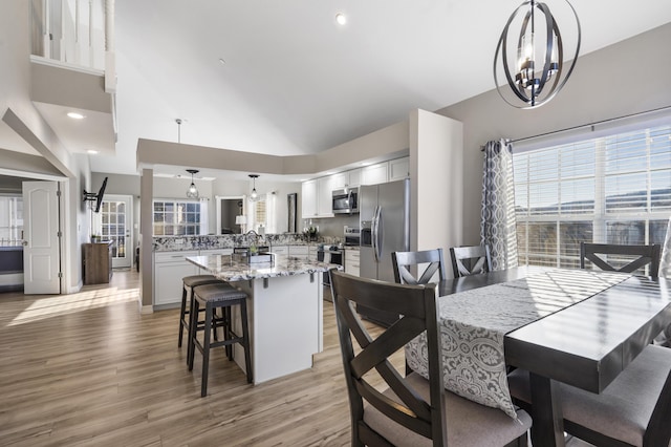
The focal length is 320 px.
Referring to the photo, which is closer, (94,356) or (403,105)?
(94,356)

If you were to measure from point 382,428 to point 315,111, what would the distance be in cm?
472

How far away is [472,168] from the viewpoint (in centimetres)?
387

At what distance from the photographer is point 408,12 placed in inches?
117

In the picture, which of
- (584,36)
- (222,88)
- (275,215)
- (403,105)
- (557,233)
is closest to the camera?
(584,36)

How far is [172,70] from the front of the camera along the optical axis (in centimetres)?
504

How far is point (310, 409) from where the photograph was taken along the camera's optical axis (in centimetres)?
216

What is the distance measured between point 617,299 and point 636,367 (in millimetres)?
295

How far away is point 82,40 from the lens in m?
4.68

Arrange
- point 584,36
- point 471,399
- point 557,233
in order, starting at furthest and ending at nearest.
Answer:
point 557,233 → point 584,36 → point 471,399

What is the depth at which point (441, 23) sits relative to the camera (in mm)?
2975

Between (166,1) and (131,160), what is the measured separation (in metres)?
5.65

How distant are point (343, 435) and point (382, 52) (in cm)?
357

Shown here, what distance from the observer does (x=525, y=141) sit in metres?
3.32

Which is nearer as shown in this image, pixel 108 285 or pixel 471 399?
pixel 471 399

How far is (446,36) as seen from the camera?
308 cm

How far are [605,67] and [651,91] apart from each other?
0.43 m

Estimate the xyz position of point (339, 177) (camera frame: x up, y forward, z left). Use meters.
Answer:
(0.77, 5.45, -0.06)

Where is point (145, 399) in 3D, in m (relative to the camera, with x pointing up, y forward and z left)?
(-1.25, 2.29, 1.35)

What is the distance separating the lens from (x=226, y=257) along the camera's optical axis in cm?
338

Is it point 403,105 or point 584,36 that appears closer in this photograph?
point 584,36

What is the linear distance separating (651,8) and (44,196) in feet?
27.3

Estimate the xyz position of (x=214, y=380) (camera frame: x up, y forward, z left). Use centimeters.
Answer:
(-124, 256, 96)
